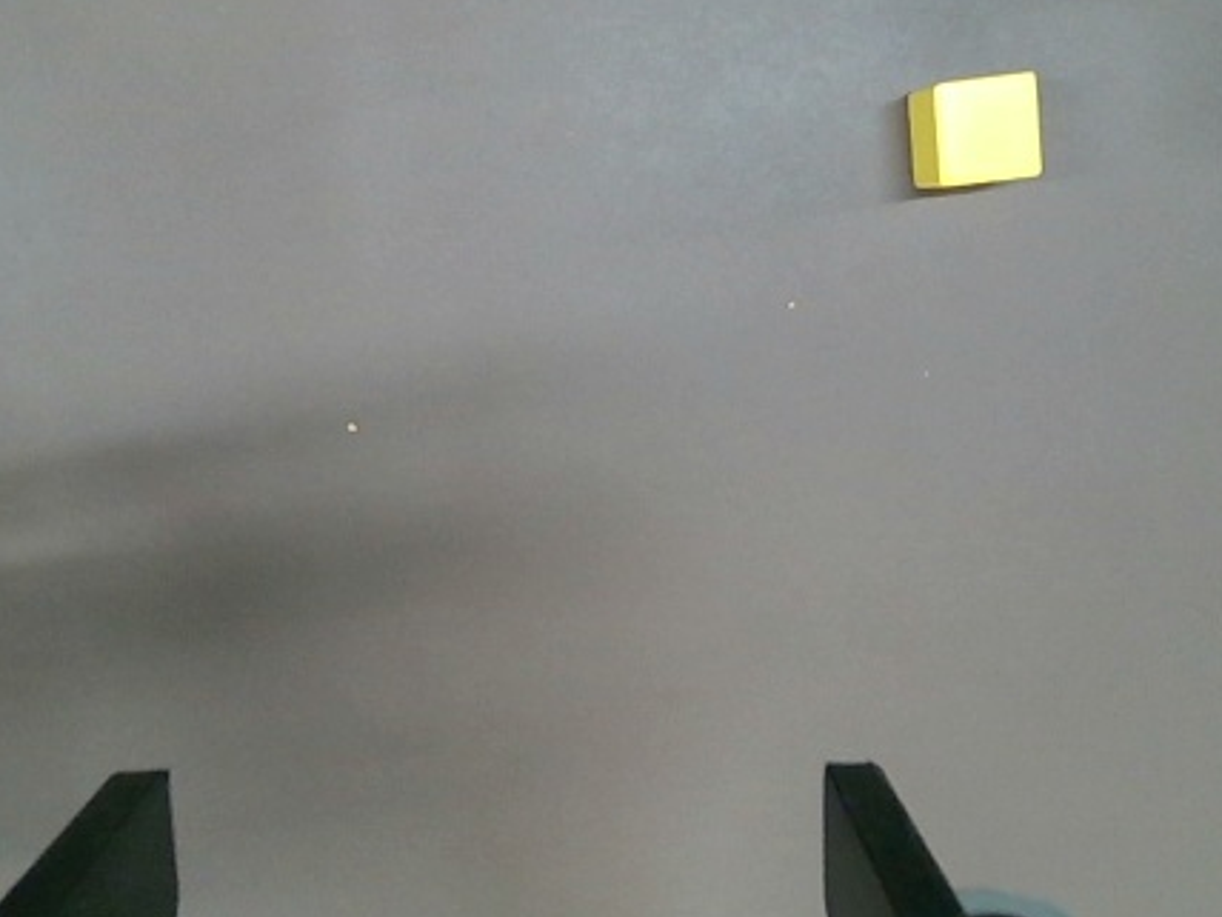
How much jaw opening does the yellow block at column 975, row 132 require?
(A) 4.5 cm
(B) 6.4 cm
B
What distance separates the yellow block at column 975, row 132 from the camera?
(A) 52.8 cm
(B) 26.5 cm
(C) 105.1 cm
A
